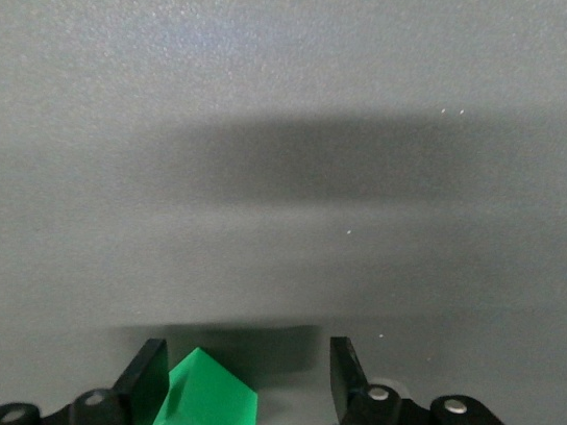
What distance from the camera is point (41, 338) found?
0.161 meters

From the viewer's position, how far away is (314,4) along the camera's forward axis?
0.416 ft

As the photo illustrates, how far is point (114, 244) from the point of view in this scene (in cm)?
14.9

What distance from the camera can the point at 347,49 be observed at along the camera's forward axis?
5.14 inches

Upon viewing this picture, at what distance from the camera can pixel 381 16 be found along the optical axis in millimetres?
128

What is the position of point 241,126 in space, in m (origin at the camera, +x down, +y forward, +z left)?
(-0.029, 0.137, 0.014)

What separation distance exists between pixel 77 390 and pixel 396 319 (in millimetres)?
137

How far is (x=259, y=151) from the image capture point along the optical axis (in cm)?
14.0

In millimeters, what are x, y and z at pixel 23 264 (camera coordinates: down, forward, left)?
(20, 151, 100)

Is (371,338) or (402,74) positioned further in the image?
(371,338)

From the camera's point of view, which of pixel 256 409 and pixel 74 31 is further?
pixel 256 409

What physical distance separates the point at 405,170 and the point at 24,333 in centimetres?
16.2

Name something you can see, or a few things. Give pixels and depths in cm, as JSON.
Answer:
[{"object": "green cube", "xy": [199, 410], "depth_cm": 13.4}]

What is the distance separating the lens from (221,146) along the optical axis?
0.139m

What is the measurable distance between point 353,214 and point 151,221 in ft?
0.242

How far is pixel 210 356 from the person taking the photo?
16.3cm

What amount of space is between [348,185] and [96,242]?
9.5cm
